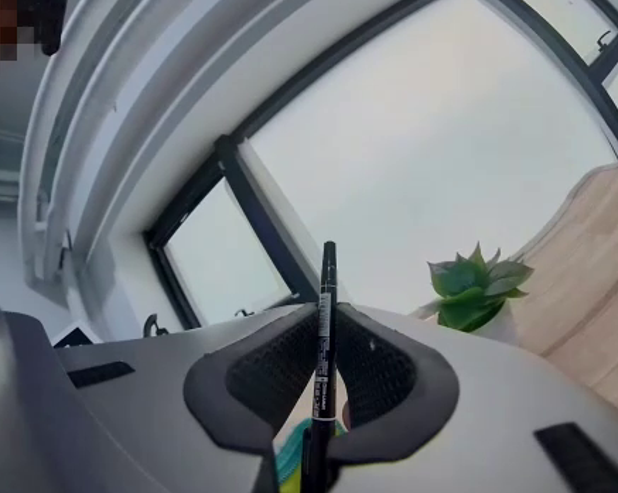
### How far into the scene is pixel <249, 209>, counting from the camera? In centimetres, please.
Approximately 96.2 centimetres.

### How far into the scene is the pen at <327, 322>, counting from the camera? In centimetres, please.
Approximately 11.7 centimetres.

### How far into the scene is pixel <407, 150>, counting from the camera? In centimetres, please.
Approximately 77.2 centimetres.

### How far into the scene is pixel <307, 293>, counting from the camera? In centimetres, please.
Approximately 91.9 centimetres.

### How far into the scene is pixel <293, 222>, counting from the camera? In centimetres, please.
Approximately 99.6 centimetres.

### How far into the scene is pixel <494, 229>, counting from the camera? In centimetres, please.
Approximately 70.4 centimetres.

